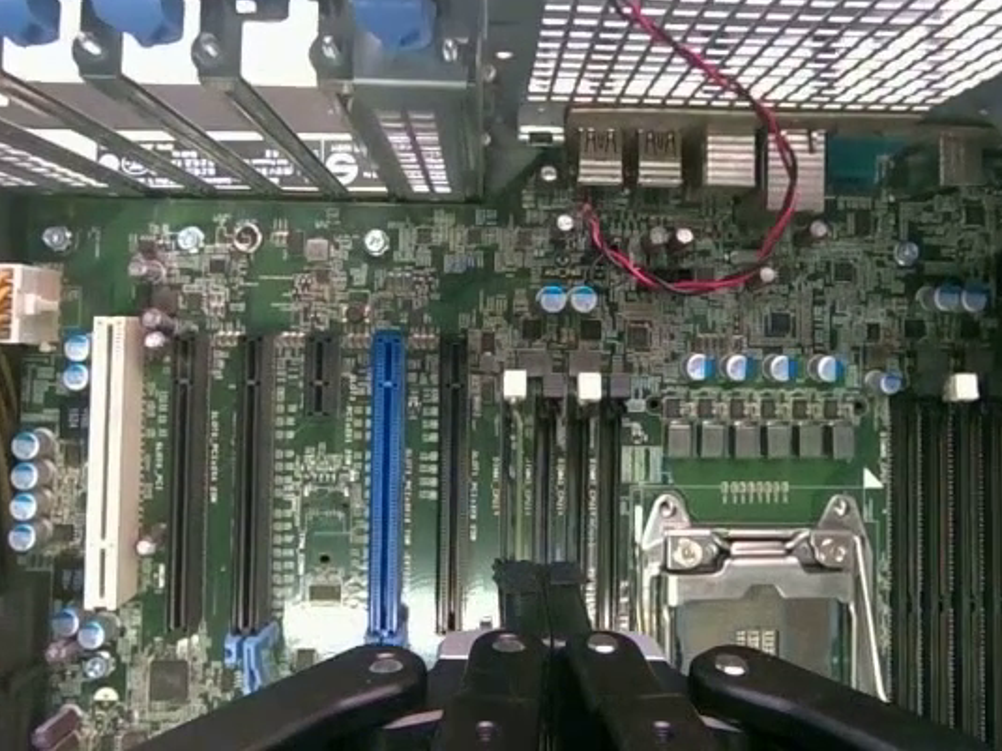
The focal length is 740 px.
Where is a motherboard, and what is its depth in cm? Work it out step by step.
Position in the image: (390, 399)
Edges: (35, 477), (900, 417)
Span in pixels = sqrt((900 - 35)**2 + (477 - 417)**2) = 867 px
Real span ~ 27.0 cm
Distance from the camera = focal length * real span / span in pixels = 740 * 27.0 / 867 = 23.0 cm
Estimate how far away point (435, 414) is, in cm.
23.1
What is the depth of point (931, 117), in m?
0.20
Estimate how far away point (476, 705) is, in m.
0.08
